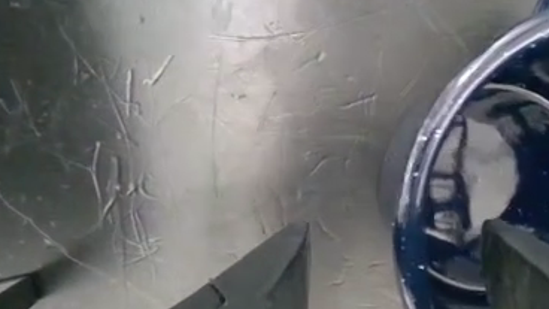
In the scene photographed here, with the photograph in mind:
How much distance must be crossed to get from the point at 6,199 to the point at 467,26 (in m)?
0.184

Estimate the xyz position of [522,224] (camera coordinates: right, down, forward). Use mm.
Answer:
(95, 27, 172)

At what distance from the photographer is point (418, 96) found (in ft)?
0.588

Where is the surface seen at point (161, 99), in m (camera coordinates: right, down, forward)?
(-0.040, -0.020, 0.188)

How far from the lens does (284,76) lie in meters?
0.184

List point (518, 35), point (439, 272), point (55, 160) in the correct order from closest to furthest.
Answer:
point (518, 35) → point (439, 272) → point (55, 160)

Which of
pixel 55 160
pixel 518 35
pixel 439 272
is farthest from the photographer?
pixel 55 160

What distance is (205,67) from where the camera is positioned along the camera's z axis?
18.6 centimetres

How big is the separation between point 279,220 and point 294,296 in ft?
0.324

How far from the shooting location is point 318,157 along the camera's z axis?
0.183 m

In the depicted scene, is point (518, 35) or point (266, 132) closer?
point (518, 35)

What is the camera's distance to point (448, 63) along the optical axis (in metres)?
0.178

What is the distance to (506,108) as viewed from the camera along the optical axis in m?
0.167

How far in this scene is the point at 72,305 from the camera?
193 mm

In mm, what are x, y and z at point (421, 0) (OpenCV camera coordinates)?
(56, -58, 178)

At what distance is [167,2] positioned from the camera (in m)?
0.187

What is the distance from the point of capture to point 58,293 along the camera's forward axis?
19.3 centimetres

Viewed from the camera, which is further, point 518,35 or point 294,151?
point 294,151

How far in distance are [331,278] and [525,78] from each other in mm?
102

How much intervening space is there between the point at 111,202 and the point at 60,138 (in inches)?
1.17
